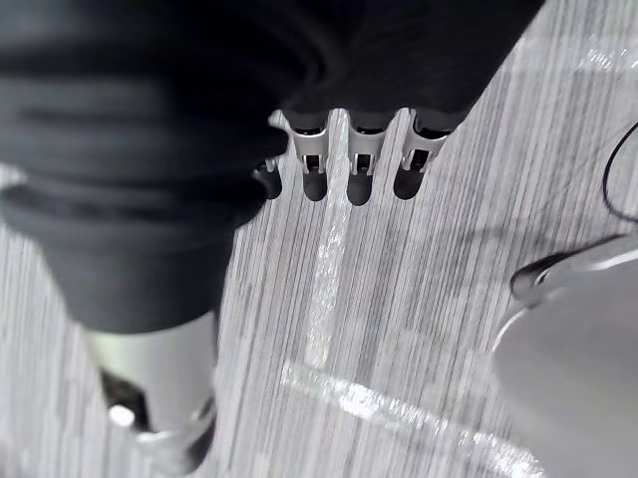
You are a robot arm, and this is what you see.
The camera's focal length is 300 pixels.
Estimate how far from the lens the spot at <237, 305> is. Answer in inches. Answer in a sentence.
I'd estimate 27.8 inches.
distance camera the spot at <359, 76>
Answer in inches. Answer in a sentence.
The spot at <359, 76> sits about 2.9 inches away.
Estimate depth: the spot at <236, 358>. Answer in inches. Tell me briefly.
27.8 inches or so.
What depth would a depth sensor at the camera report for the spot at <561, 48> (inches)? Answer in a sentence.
It's roughly 18.6 inches from the lens.
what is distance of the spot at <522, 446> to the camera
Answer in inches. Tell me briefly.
Close to 19.2 inches.
